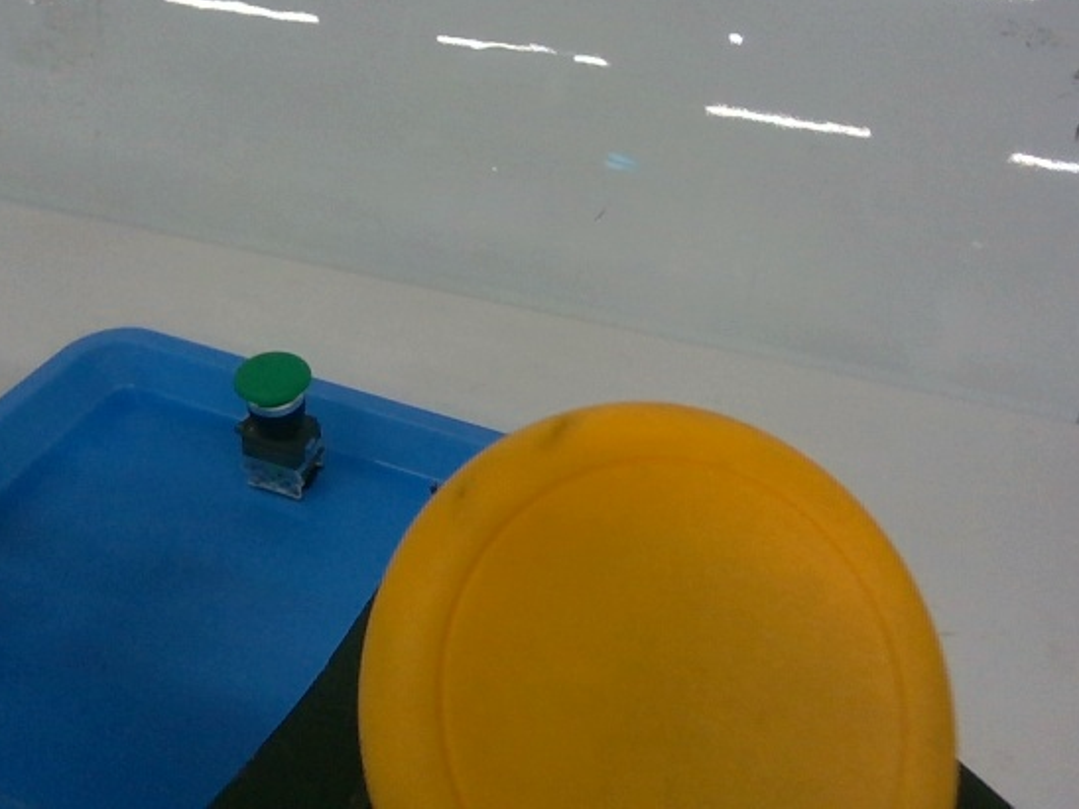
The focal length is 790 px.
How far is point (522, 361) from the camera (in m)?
0.537
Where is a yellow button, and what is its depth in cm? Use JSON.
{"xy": [642, 611], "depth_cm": 6.5}
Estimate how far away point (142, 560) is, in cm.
38.9
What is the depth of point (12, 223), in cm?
63.6
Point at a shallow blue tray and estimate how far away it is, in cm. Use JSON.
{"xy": [170, 601], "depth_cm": 37.2}
